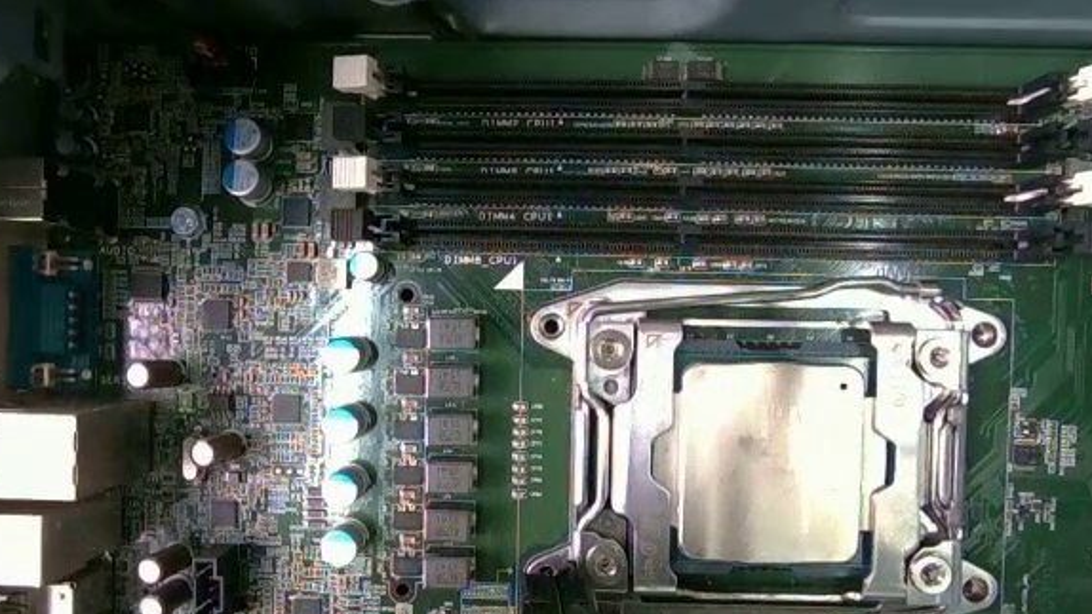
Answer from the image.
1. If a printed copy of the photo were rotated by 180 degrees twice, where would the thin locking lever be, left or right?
Right
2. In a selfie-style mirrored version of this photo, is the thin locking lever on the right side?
No
